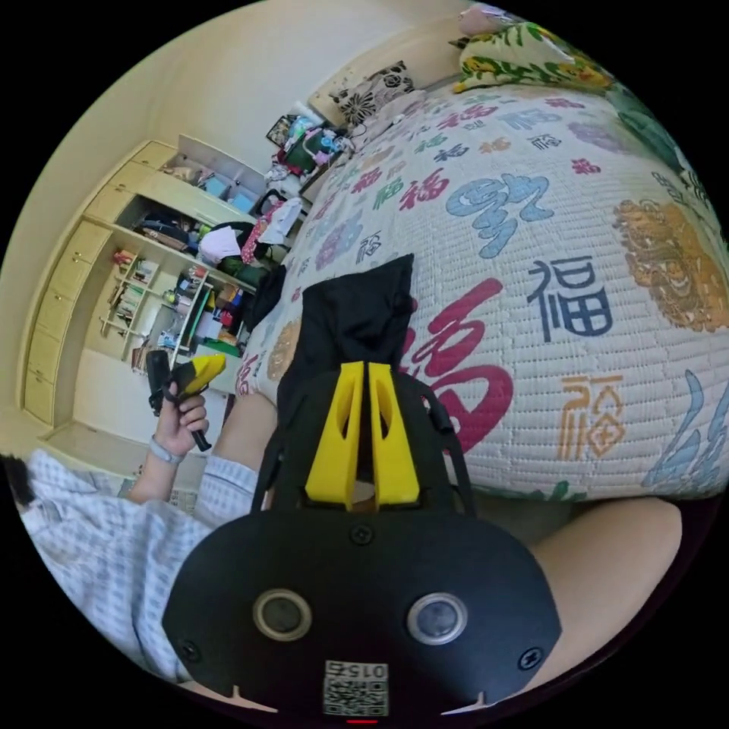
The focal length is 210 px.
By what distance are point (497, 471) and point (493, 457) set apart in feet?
0.046

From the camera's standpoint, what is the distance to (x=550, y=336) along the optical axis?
0.431ft

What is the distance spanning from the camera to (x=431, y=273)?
237 millimetres

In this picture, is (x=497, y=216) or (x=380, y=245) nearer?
(x=497, y=216)

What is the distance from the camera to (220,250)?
1.280 m

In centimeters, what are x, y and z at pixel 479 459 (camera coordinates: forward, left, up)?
(16.0, -10.0, -7.9)

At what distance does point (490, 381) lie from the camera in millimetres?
162

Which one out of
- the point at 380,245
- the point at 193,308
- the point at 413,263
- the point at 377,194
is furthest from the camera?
the point at 193,308

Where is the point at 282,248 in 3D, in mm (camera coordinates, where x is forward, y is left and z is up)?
(1458, 656, 948)

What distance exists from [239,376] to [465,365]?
0.746 metres

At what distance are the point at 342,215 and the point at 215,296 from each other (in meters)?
2.202

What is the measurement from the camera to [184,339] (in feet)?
5.467

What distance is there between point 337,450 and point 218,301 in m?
2.573

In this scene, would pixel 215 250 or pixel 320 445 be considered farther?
pixel 215 250

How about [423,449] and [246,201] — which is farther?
[246,201]

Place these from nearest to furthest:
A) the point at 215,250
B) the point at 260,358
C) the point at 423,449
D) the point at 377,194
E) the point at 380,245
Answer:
the point at 423,449 < the point at 380,245 < the point at 377,194 < the point at 260,358 < the point at 215,250

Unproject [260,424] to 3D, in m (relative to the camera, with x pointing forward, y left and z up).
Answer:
(0.423, 0.227, -0.122)

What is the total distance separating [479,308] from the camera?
0.603 feet

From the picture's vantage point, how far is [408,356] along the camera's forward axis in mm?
231

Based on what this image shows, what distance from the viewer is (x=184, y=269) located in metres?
1.665

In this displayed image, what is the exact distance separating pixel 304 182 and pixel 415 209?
6.248 ft

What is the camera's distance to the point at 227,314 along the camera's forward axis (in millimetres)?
2163

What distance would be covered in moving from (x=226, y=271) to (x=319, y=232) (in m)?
1.937
